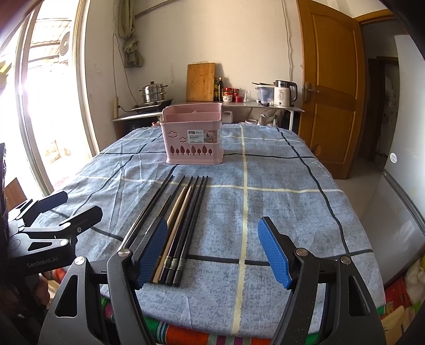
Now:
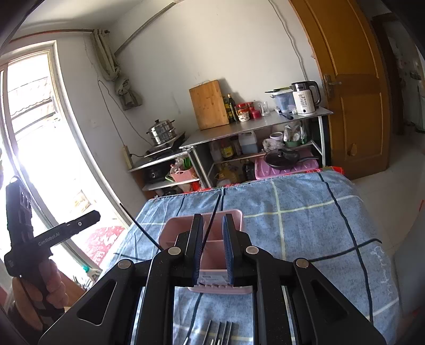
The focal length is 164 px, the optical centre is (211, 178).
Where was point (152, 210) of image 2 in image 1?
[139, 132]
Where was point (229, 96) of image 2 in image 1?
[220, 79]
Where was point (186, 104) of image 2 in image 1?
[180, 76]
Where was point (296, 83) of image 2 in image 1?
[279, 81]
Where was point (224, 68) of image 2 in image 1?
[224, 55]
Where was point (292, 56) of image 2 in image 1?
[285, 62]
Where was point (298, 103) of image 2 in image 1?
[277, 96]
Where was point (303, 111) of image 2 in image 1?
[279, 103]
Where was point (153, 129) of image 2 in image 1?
[147, 88]
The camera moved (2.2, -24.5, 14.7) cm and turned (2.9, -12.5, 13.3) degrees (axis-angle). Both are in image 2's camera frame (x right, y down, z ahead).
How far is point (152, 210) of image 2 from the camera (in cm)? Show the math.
Same point in image 1: (139, 132)
Lens distortion: too large to triangulate
Estimated depth ≈ 63.0 cm
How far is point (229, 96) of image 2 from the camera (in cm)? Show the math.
Same point in image 1: (220, 79)
Lens distortion: too large to triangulate
Estimated depth ≈ 136.1 cm
